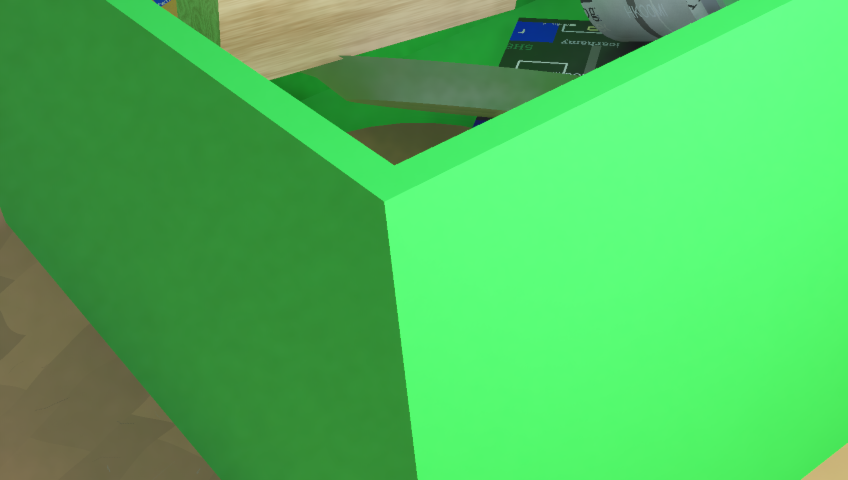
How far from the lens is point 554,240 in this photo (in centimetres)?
28.1

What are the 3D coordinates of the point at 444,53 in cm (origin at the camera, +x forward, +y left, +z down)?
(74.8, -1.3, -12.2)

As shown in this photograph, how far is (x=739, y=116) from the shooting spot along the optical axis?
306mm

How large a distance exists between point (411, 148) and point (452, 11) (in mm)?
103

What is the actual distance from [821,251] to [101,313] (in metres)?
0.320

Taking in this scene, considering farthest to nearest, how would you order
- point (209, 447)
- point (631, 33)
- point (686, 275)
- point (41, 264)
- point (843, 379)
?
1. point (631, 33)
2. point (41, 264)
3. point (209, 447)
4. point (843, 379)
5. point (686, 275)

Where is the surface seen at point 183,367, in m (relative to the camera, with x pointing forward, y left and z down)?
(0.443, 0.093, 0.049)

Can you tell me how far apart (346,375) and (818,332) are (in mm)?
185

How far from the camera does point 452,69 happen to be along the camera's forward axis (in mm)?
474

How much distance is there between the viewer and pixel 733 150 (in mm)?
312

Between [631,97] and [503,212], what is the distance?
0.043m

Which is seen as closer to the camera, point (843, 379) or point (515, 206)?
point (515, 206)

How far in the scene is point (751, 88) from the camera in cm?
30.4

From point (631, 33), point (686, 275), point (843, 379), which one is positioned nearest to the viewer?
point (686, 275)

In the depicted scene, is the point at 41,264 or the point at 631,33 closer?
the point at 41,264

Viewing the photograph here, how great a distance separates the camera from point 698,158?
30.3 centimetres

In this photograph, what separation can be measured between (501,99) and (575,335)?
0.213 metres

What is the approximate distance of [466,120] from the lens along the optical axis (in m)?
0.679

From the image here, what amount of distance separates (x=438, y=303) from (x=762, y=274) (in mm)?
136

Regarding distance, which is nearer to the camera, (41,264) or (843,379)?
(843,379)

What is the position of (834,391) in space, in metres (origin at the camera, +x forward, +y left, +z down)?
(0.430, -0.154, 0.057)

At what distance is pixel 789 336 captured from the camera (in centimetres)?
38.5

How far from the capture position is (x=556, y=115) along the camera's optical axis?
0.261m
